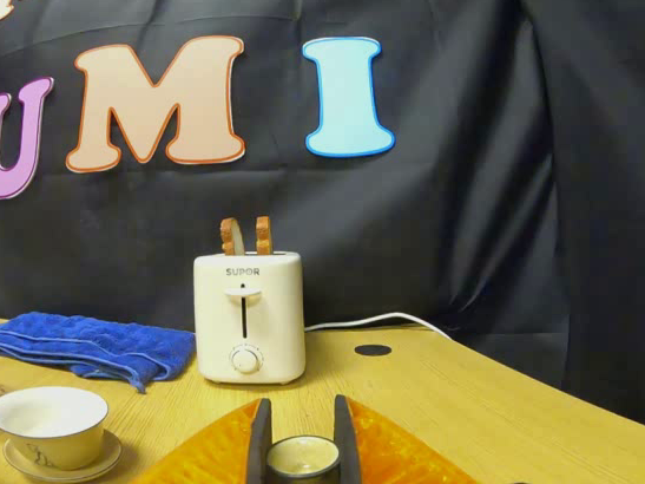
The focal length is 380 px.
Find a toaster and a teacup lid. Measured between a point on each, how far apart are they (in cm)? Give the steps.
Toaster: pixel (249, 315), depth ≈ 41.7 cm
Teacup lid: pixel (303, 483), depth ≈ 9.8 cm
Difference in the image plane ≈ 6.7 cm
Depth difference = 41.7 − 9.8 = 31.9 cm
Distance = √(difference in the image plane² + depth difference²) = √(6.7² + 31.9²) = 32.6 cm
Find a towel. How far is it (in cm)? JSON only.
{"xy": [89, 347], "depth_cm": 43.6}
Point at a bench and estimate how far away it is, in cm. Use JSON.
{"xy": [495, 442], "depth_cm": 24.2}
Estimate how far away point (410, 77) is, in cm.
72.9
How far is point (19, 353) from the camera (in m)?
0.407
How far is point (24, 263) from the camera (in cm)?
68.8
